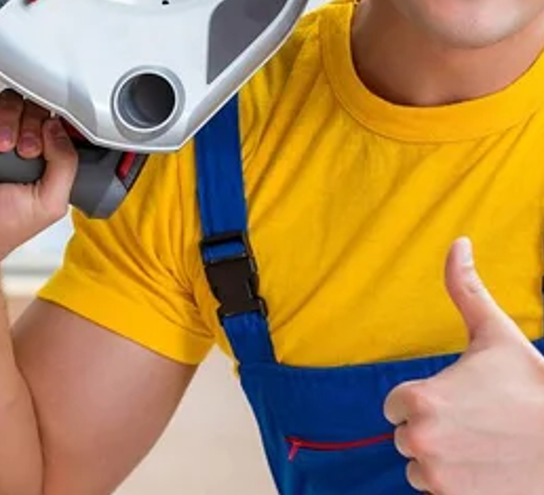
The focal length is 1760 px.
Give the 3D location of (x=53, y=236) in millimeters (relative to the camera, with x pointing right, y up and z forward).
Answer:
(-493, 25, 4038)

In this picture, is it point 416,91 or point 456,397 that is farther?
point 416,91

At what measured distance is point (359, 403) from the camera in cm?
152

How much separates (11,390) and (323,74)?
401 millimetres

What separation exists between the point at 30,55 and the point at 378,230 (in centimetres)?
37

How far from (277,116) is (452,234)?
22 centimetres

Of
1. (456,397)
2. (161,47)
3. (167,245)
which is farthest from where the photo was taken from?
(167,245)

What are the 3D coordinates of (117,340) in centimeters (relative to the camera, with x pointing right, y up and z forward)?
(-14, -8, 160)

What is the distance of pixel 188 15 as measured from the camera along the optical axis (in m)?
1.36

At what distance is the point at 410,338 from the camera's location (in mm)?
1507

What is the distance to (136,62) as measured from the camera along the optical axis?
133 cm

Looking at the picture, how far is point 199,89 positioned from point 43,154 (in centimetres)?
14

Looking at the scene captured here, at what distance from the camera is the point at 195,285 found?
1.60 metres

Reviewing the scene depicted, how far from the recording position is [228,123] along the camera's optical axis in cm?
158

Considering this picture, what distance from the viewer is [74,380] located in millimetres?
1588

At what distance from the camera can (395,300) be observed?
151cm

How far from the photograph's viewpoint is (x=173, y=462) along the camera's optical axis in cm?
330

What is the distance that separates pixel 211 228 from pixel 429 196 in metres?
0.19

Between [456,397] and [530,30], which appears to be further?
[530,30]

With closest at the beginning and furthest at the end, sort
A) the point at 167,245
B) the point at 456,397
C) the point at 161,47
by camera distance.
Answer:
the point at 456,397 → the point at 161,47 → the point at 167,245

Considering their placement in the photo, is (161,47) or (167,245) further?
(167,245)

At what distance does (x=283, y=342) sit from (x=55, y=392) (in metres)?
0.21

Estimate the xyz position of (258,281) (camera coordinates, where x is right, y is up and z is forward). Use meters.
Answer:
(-0.01, -0.03, 1.56)
